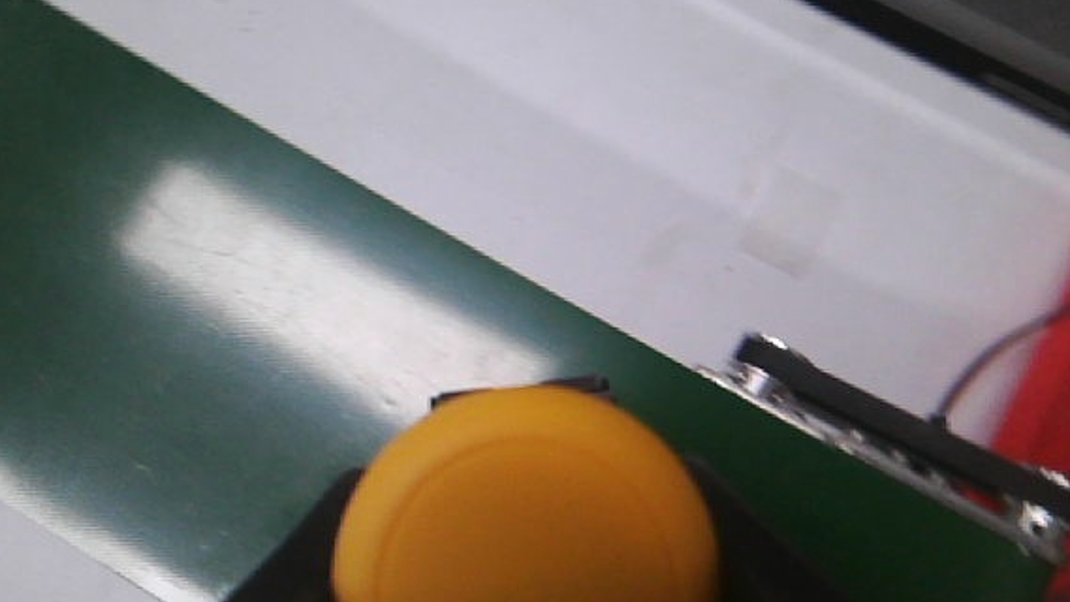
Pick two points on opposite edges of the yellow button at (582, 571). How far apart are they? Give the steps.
Real size ≈ 3.5 cm
Endpoints: (333, 571), (717, 571)
Size in pixels = 717 - 333 = 384 px
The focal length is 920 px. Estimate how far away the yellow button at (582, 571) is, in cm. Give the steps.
Distance from the camera = focal length * real size / size in pixels = 920 * 3.5 / 384 = 8.4 cm
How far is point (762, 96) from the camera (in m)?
0.392
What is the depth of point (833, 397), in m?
0.312
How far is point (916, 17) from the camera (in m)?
0.383
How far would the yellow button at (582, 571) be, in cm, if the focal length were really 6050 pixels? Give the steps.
Distance from the camera = focal length * real size / size in pixels = 6050 * 3.5 / 384 = 55.1 cm
